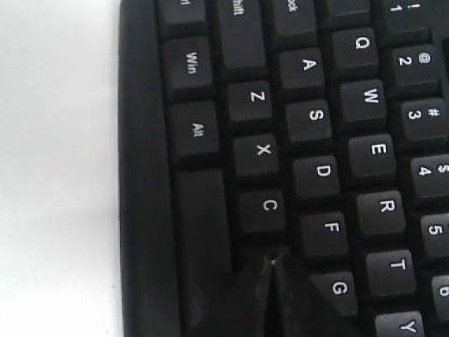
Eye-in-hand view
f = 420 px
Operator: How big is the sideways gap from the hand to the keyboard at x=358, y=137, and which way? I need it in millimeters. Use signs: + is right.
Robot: +29
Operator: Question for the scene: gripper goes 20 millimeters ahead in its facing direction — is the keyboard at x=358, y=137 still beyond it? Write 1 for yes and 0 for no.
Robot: 1
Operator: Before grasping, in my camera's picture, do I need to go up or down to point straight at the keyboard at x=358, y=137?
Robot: up
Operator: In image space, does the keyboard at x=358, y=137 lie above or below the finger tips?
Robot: above
